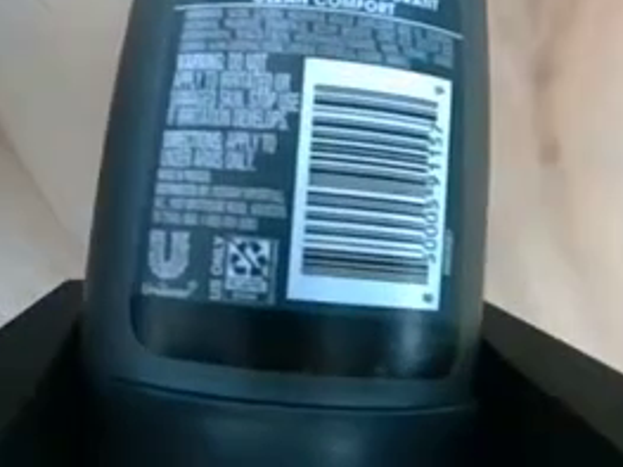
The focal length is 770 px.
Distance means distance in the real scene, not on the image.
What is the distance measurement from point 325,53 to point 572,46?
0.07 metres

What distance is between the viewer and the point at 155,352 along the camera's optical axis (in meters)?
0.07

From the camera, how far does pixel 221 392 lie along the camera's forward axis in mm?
71

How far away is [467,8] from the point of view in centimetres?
8.2

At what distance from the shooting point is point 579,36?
0.13 meters

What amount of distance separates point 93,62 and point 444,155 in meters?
0.07

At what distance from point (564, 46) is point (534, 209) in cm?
2.8

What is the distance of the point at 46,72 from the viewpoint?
11.9 centimetres

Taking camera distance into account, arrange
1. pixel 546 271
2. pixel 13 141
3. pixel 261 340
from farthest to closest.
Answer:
pixel 546 271, pixel 13 141, pixel 261 340

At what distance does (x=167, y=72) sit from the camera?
75 mm

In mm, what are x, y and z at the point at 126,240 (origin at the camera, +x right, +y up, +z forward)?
(-18, -1, 75)

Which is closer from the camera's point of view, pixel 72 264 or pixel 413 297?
pixel 413 297

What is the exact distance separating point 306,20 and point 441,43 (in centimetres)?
1.4

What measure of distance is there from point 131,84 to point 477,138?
0.119 feet

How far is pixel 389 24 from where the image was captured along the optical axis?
7.6 centimetres

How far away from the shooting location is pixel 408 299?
0.07 m

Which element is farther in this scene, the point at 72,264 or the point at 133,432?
the point at 72,264

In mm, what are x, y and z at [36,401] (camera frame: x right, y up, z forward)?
(-26, -16, 70)

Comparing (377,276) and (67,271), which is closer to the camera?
(377,276)

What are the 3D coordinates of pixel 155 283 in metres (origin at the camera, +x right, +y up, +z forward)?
(-0.015, -0.005, 0.073)

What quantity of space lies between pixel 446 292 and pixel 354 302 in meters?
0.01

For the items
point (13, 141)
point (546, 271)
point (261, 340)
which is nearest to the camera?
point (261, 340)

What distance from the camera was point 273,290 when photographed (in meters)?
0.07
